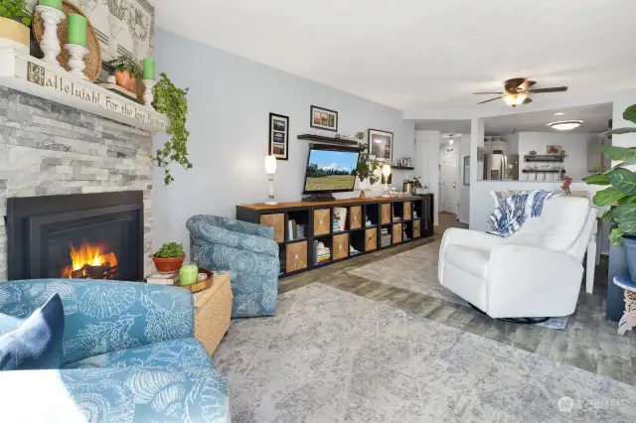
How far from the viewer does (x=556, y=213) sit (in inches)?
106

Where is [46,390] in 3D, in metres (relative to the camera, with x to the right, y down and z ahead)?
(-0.52, 0.35, 0.67)

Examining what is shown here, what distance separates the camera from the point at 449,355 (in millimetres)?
2088

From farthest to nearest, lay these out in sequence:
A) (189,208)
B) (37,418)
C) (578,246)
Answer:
(189,208), (578,246), (37,418)

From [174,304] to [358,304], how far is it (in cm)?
191

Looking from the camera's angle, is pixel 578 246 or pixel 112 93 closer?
pixel 112 93

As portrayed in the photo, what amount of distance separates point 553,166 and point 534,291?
25.5 ft

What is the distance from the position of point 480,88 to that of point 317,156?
253 cm

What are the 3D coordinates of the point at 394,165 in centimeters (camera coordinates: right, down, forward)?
(136, -83, 619)

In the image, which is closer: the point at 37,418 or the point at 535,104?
the point at 37,418

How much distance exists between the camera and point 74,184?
1.82 meters

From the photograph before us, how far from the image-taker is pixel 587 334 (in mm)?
2410

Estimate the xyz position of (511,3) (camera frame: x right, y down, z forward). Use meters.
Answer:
(1.41, -1.52, 2.53)

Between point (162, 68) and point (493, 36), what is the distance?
9.72 feet

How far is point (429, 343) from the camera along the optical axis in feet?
7.40

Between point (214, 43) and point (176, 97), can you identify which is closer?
point (176, 97)

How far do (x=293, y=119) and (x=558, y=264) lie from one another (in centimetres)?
314

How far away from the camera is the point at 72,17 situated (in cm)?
150

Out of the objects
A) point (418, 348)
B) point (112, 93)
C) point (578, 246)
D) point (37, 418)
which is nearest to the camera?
point (37, 418)

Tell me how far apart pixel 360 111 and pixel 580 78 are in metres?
2.85

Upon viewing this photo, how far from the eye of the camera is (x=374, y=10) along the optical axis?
8.65 ft

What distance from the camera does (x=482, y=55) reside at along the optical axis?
3555 mm

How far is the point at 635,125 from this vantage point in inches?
187
